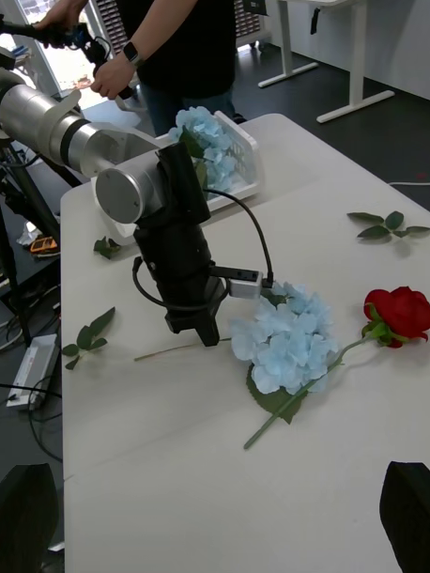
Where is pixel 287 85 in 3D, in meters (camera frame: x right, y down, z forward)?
(0.640, -1.774, 3.262)

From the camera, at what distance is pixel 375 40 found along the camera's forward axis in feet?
8.722

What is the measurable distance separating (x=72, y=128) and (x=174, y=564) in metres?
0.532

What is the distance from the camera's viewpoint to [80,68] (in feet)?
12.202

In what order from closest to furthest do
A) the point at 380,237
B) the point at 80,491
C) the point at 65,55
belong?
the point at 80,491 → the point at 380,237 → the point at 65,55

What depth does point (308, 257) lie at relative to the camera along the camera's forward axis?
67.9cm

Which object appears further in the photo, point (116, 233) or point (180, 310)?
point (116, 233)

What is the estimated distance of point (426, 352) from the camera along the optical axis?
1.638ft

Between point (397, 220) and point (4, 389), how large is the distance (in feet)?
5.549

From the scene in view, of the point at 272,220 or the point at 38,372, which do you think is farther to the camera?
the point at 38,372

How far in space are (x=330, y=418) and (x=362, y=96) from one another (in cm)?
293.2

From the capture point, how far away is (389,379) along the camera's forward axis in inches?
19.09

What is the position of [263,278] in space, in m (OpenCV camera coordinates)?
(0.064, -0.011, 0.495)

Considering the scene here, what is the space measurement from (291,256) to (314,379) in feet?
0.864

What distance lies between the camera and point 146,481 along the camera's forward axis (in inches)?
18.24

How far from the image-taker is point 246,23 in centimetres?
404.2

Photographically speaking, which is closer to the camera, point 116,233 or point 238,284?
point 238,284

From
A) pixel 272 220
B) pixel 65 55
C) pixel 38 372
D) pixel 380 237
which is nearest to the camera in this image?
pixel 380 237

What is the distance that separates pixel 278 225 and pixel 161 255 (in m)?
0.373

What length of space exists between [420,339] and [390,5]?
9.209 ft

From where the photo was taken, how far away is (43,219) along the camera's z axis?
1150mm

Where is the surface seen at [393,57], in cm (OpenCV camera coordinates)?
(123.3, -157.8, 255.8)

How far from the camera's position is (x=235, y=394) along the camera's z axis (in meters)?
0.521
